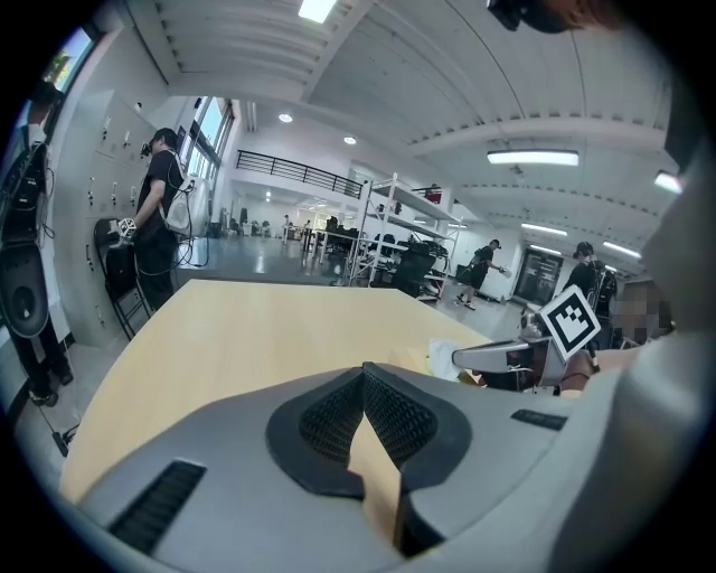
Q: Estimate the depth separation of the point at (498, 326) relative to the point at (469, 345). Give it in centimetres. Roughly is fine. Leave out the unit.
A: 227
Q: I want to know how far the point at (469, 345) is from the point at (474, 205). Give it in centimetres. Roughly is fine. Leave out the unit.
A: 484
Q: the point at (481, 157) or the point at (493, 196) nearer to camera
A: point at (481, 157)
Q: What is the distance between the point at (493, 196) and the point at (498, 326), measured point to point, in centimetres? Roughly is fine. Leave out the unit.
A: 285
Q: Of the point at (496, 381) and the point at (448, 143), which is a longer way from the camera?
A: point at (448, 143)
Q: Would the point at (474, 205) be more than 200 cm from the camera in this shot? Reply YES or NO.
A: YES
